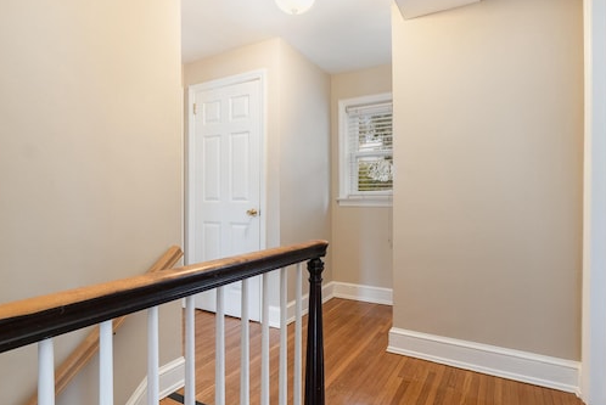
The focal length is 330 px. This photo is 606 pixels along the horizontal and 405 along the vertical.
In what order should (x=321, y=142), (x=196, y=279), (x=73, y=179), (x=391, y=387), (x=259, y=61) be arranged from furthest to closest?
1. (x=321, y=142)
2. (x=259, y=61)
3. (x=391, y=387)
4. (x=73, y=179)
5. (x=196, y=279)

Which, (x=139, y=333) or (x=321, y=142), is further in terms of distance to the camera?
(x=321, y=142)

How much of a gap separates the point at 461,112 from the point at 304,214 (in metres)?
1.63

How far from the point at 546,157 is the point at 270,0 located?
201 cm

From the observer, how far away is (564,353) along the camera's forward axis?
1.71 meters

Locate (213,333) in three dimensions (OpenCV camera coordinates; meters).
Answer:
(-0.69, 1.03, 2.59)

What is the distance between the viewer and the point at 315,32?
8.79ft

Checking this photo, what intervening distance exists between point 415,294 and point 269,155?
1607mm

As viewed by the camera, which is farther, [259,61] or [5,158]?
[259,61]

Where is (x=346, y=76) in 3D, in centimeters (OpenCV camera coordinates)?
(48, -137, 354)

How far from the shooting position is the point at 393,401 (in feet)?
5.50

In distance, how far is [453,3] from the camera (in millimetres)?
1966

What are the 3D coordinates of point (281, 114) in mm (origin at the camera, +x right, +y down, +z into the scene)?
(-172, -745, 2804)

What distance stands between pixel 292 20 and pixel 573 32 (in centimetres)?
180

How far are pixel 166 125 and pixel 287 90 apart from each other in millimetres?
1311

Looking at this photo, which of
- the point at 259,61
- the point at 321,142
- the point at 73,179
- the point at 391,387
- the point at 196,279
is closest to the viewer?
the point at 196,279

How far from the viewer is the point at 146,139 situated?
1.78 meters

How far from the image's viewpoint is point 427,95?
6.95 feet

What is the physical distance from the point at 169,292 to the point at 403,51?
2148 millimetres

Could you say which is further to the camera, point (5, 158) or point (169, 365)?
point (169, 365)

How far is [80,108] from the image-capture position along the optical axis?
4.89 feet

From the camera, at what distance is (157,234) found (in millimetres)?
1822

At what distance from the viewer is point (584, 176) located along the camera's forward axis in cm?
164
